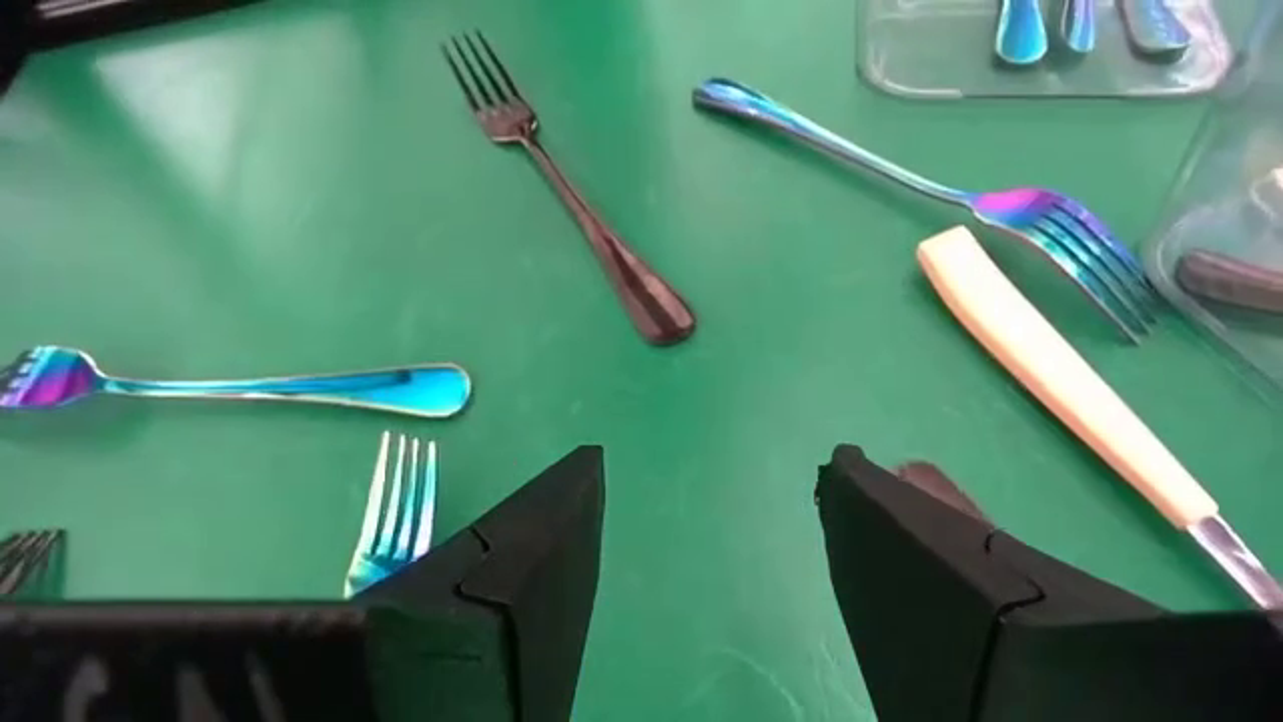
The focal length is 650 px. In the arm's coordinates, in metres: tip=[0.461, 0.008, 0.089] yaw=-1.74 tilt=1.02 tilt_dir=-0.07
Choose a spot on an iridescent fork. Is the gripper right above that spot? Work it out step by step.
Iridescent fork: pixel (1035, 213)
Where the gripper would land: (737, 619)
Offset right in the image ≈ 0.110 m
Offset up in the image ≈ 0.121 m
Image right, in the arm's axes = (cos(yaw), sin(yaw)) = (cos(-1.74), sin(-1.74)) = (-0.168, -0.986)
Image up, in the arm's axes = (-sin(yaw), cos(yaw)) = (0.986, -0.168)
Move = offset right × image right + offset up × image up = 0.110 × (-0.168, -0.986) + 0.121 × (0.986, -0.168) = (0.101, -0.129) m
Target = tip + move = (0.461, 0.008) + (0.101, -0.129) = (0.562, -0.121) m
Distance to move = √(0.101² + (-0.129)²) = 0.164 m
Lined up (within 0.02 m)? 0.164 ≥ 0.02, so no
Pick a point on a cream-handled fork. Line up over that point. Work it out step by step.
Cream-handled fork: pixel (995, 311)
Where the gripper would land: (737, 619)
Offset right in the image ≈ 0.089 m
Offset up in the image ≈ 0.087 m
Image right, in the arm's axes = (cos(yaw), sin(yaw)) = (cos(-1.74), sin(-1.74)) = (-0.168, -0.986)
Image up, in the arm's axes = (-sin(yaw), cos(yaw)) = (0.986, -0.168)
Move = offset right × image right + offset up × image up = 0.089 × (-0.168, -0.986) + 0.087 × (0.986, -0.168) = (0.071, -0.102) m
Target = tip + move = (0.461, 0.008) + (0.071, -0.102) = (0.532, -0.094) m
Distance to move = √(0.071² + (-0.102)²) = 0.124 m
Lined up before the move (within 0.02 m)? 0.124 ≥ 0.02, so no
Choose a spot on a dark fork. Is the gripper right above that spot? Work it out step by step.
Dark fork: pixel (662, 317)
Where the gripper would land: (737, 619)
Offset right in the image ≈ -0.019 m
Offset up in the image ≈ 0.102 m
Image right, in the arm's axes = (cos(yaw), sin(yaw)) = (cos(-1.74), sin(-1.74)) = (-0.168, -0.986)
Image up, in the arm's axes = (-sin(yaw), cos(yaw)) = (0.986, -0.168)
Move = offset right × image right + offset up × image up = -0.019 × (-0.168, -0.986) + 0.102 × (0.986, -0.168) = (0.104, 0.002) m
Target = tip + move = (0.461, 0.008) + (0.104, 0.002) = (0.565, 0.010) m
Distance to move = √(0.104² + 0.002²) = 0.104 m
Lined up (within 0.02 m)? 0.104 ≥ 0.02, so no
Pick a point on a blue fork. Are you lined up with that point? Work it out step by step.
Blue fork: pixel (393, 542)
Where the gripper would land: (737, 619)
Offset right in the image ≈ -0.101 m
Offset up in the image ≈ 0.023 m
Image right, in the arm's axes = (cos(yaw), sin(yaw)) = (cos(-1.74), sin(-1.74)) = (-0.168, -0.986)
Image up, in the arm's axes = (-sin(yaw), cos(yaw)) = (0.986, -0.168)
Move = offset right × image right + offset up × image up = -0.101 × (-0.168, -0.986) + 0.023 × (0.986, -0.168) = (0.040, 0.096) m
Target = tip + move = (0.461, 0.008) + (0.040, 0.096) = (0.501, 0.104) m
Distance to move = √(0.040² + 0.096²) = 0.104 m
Lined up (within 0.02 m)? 0.104 ≥ 0.02, so no
